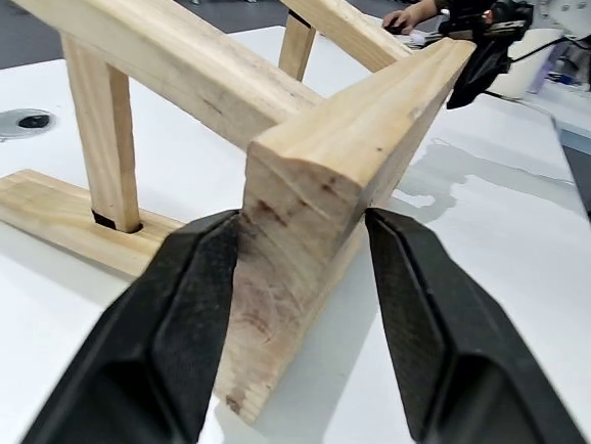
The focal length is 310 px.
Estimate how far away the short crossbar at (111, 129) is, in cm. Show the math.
True span: about 2.7 cm
Edge pixels: (80, 135), (132, 126)
Span in the image = sqrt((132 - 80)^2 + (135 - 126)^2) = 53 px
Distance from the camera = focal length * true span / span in the image = 310 * 2.7 / 53 = 15.8 cm
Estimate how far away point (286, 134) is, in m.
0.082
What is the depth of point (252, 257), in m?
0.094
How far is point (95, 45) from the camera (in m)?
0.107
